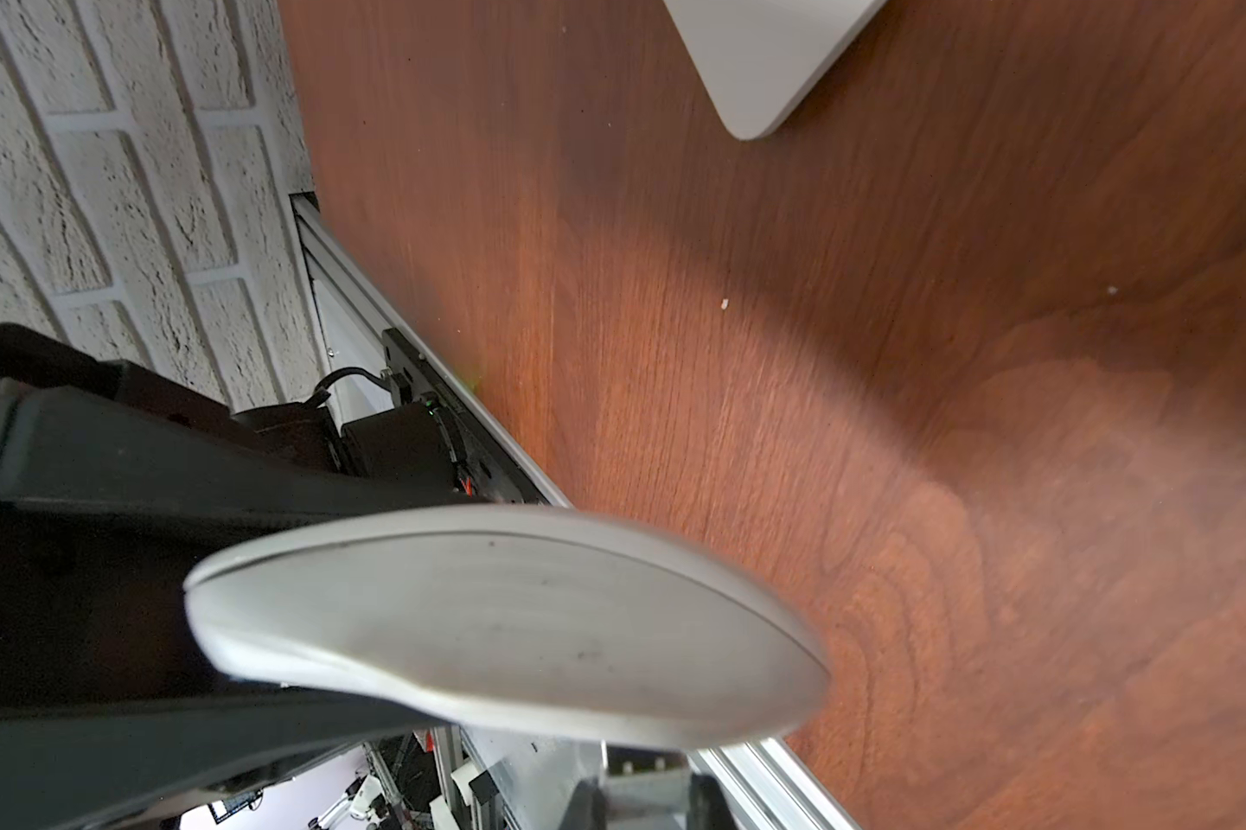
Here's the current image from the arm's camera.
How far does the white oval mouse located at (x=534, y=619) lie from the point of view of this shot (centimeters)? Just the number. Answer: 8.2
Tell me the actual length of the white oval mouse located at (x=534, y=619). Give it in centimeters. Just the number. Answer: 10.0
